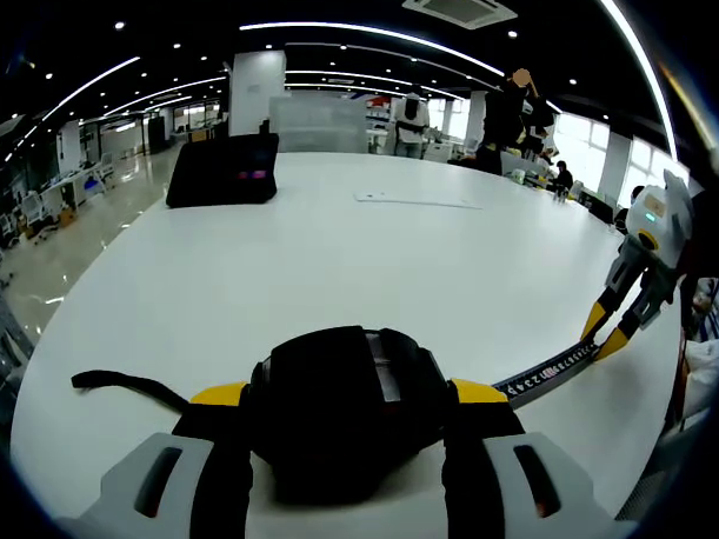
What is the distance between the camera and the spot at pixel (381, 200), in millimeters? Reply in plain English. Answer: The z-distance from the camera to the spot at pixel (381, 200) is 474 mm.
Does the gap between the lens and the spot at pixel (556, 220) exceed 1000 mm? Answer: no
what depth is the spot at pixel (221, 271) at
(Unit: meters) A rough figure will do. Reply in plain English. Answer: Looking through the camera, the spot at pixel (221, 271) is about 0.24 m away.
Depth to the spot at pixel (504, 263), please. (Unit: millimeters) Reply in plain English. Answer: Relative to the camera, the spot at pixel (504, 263) sits at a depth of 322 mm.
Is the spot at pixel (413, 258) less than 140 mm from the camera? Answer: no
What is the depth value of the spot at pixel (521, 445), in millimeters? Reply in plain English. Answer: The spot at pixel (521, 445) has a depth from the camera of 49 mm.
